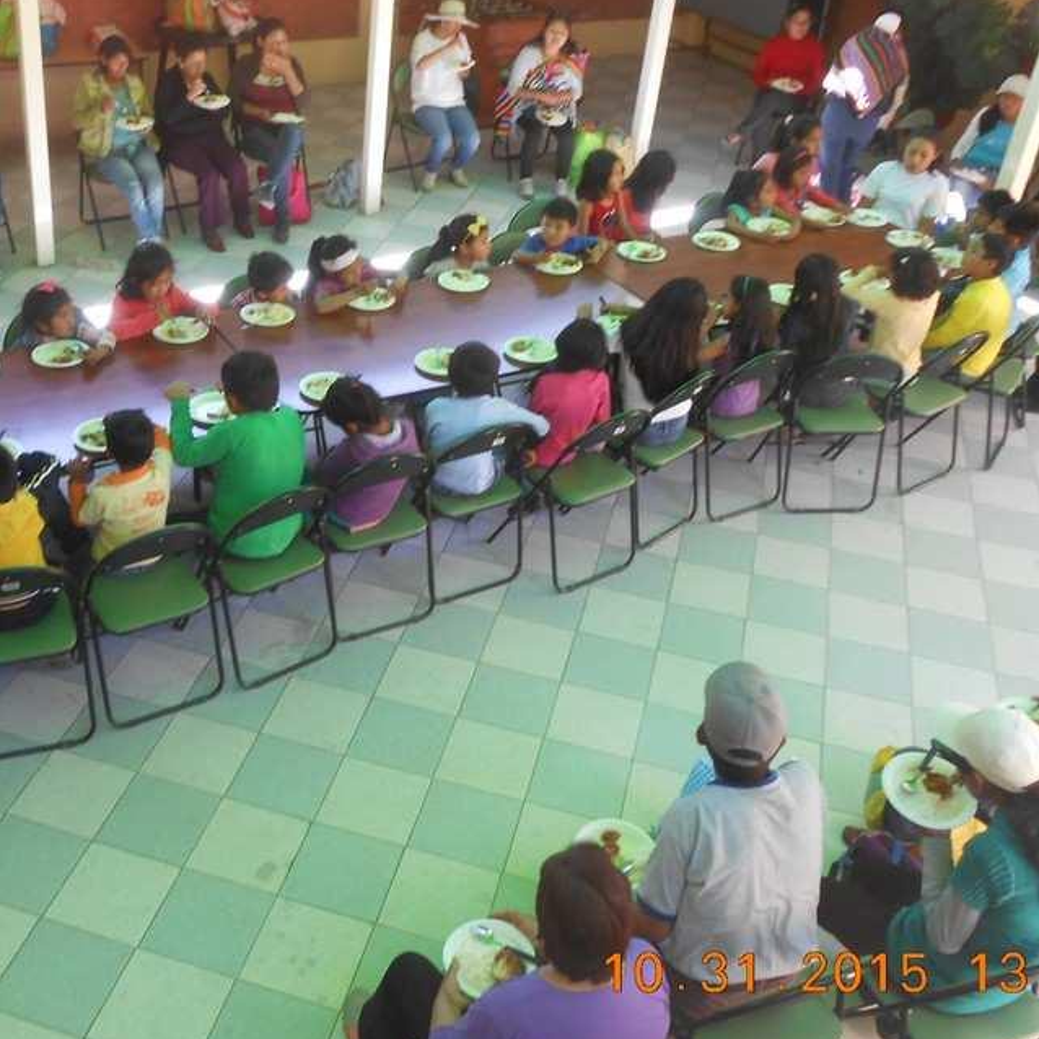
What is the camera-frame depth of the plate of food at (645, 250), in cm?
675.4
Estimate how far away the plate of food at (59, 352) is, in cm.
548.8
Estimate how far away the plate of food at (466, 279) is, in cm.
630.5
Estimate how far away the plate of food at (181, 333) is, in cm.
570.7
